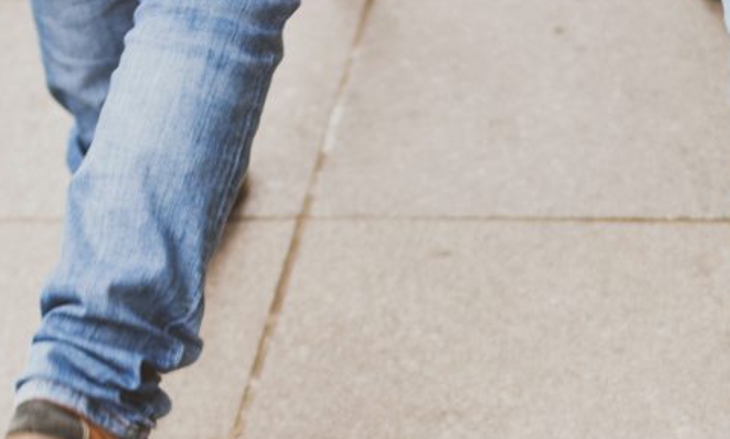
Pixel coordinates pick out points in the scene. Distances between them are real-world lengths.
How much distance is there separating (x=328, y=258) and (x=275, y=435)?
1.38ft

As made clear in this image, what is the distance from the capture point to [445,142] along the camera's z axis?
9.33ft

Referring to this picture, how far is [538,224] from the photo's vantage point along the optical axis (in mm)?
2623

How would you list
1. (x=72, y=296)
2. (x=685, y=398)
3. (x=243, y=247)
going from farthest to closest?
1. (x=243, y=247)
2. (x=685, y=398)
3. (x=72, y=296)

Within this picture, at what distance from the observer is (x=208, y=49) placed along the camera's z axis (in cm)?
188

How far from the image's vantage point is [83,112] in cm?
238

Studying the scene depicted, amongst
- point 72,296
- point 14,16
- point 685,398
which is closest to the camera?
point 72,296

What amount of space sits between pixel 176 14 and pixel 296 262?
2.69ft

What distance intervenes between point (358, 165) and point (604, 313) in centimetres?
63

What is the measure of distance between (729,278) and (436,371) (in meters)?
0.54

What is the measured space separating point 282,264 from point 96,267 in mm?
842

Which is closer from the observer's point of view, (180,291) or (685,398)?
(180,291)

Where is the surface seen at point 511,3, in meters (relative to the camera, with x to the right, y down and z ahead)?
(0.32, -0.48, 3.20)

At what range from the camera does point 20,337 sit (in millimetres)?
2589

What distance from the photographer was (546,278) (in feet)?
8.23

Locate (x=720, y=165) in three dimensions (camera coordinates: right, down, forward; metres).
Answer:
(0.67, -0.10, 2.69)

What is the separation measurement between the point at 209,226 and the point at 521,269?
0.80m

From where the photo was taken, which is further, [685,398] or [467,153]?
[467,153]

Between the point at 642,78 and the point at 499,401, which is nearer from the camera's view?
the point at 499,401

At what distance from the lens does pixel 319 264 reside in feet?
8.57

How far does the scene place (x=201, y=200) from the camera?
1.87 meters

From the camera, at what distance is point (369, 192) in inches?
108

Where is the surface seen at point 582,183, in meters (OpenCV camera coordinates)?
(0.41, -0.07, 2.70)
